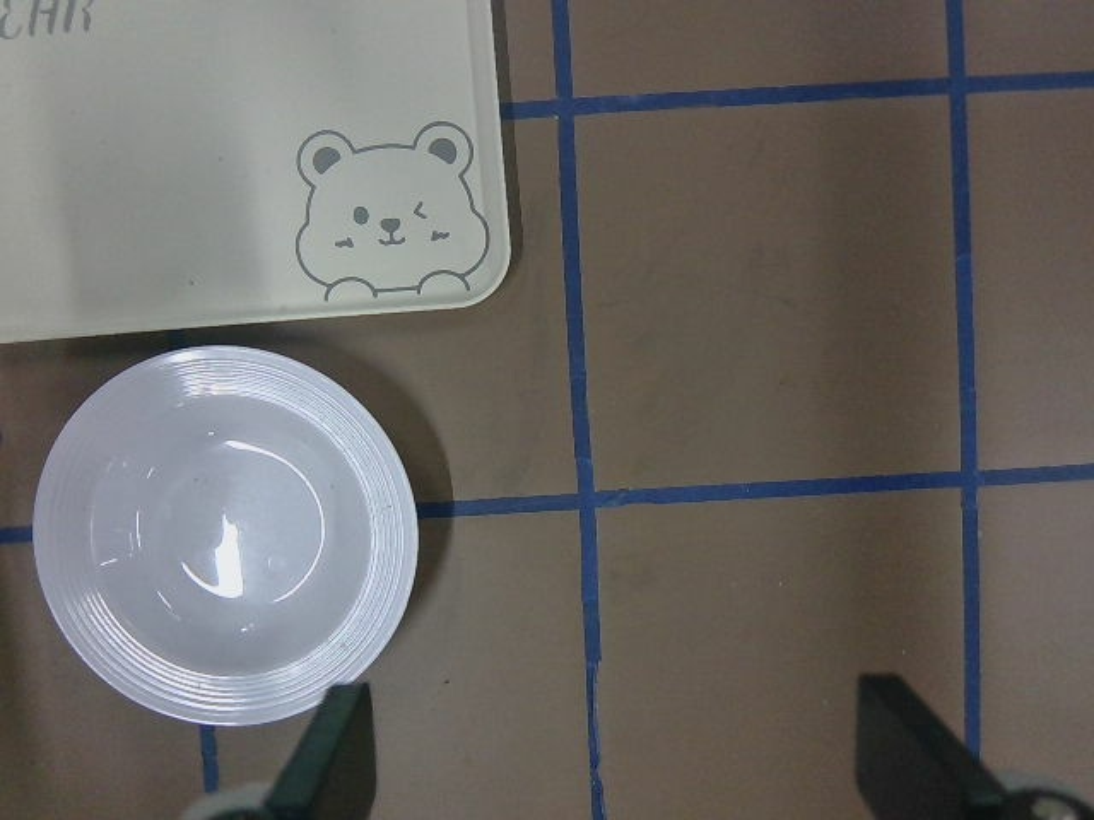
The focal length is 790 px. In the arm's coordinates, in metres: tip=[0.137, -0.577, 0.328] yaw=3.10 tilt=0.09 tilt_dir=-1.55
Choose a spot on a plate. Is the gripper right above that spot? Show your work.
Plate: pixel (226, 521)
Going straight down, the gripper lands at: (575, 501)
Gap right in the image: about -0.214 m
Gap up in the image: about -0.010 m
Image right, in the arm's axes = (cos(yaw), sin(yaw)) = (cos(3.10), sin(3.10)) = (-0.999, 0.042)
Image up, in the arm's axes = (-sin(yaw), cos(yaw)) = (-0.042, -0.999)
Move = gap right * image right + gap up * image up = -0.214 * (-0.999, 0.042) + (-0.010) * (-0.042, -0.999) = (0.214, 0.001) m
New position = tip + move = (0.137, -0.577) + (0.214, 0.001) = (0.351, -0.576) m
Length of the move = sqrt(0.214^2 + 0.001^2) = 0.214 m
Lined up (within 0.02 m)? 0.214 >= 0.02, so no
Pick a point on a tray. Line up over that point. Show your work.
Tray: pixel (223, 161)
Going straight down, the gripper lands at: (575, 501)
Gap right in the image: about -0.208 m
Gap up in the image: about 0.208 m
Image right, in the arm's axes = (cos(yaw), sin(yaw)) = (cos(3.10), sin(3.10)) = (-0.999, 0.042)
Image up, in the arm's axes = (-sin(yaw), cos(yaw)) = (-0.042, -0.999)
Move = gap right * image right + gap up * image up = -0.208 * (-0.999, 0.042) + 0.208 * (-0.042, -0.999) = (0.199, -0.217) m
New position = tip + move = (0.137, -0.577) + (0.199, -0.217) = (0.336, -0.794) m
Length of the move = sqrt(0.199^2 + (-0.217)^2) = 0.294 m
Already lined up (within 0.02 m)? 0.294 >= 0.02, so no
